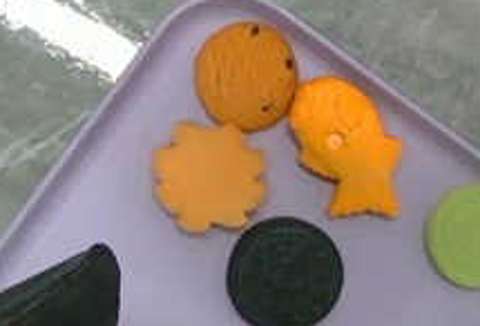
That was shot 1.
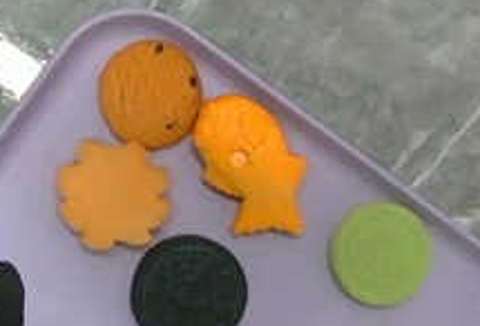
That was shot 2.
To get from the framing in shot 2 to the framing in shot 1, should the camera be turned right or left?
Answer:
Left.
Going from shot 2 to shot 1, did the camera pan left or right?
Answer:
Left.
